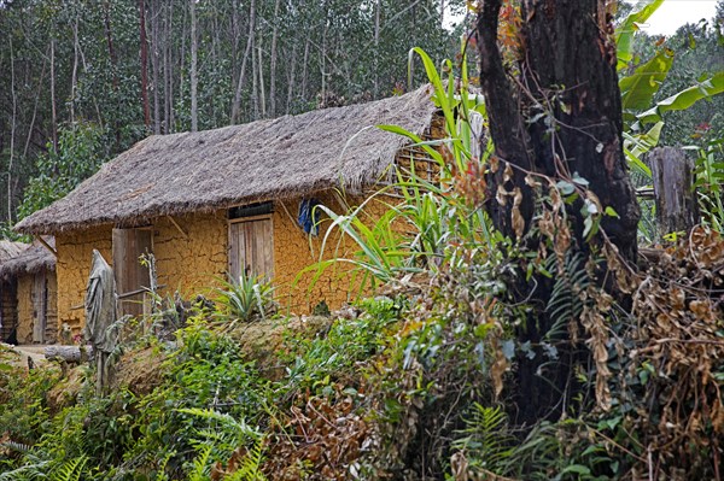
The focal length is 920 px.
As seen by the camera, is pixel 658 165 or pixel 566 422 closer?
pixel 566 422

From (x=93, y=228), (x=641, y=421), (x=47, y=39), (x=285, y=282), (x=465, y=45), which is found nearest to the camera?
(x=641, y=421)

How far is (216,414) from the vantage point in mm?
4270

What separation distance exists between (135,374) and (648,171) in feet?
11.0

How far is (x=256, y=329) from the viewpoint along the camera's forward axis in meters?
5.60

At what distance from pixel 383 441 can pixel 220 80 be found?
24.7 metres

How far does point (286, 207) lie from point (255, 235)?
66 centimetres

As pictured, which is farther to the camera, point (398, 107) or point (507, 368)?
point (398, 107)

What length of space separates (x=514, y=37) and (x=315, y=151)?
8.43m

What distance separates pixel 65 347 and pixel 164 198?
5372mm

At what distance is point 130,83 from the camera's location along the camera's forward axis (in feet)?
88.5

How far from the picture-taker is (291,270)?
11.1 meters

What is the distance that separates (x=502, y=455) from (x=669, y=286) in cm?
84

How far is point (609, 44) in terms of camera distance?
3342 millimetres

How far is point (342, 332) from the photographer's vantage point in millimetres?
4746

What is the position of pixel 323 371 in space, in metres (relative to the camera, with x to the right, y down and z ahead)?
(-0.19, 0.65, 4.57)

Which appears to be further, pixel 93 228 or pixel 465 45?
pixel 93 228

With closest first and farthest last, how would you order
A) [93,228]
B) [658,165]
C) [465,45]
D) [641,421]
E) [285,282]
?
[641,421] → [465,45] → [658,165] → [285,282] → [93,228]

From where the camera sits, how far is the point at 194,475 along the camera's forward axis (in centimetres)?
426

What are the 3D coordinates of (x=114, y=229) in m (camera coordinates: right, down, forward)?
(-3.49, -0.15, 12.96)

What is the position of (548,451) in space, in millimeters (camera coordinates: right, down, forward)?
(619, 701, 3055)

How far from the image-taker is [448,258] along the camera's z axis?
3818 millimetres

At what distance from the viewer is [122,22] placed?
28.4m
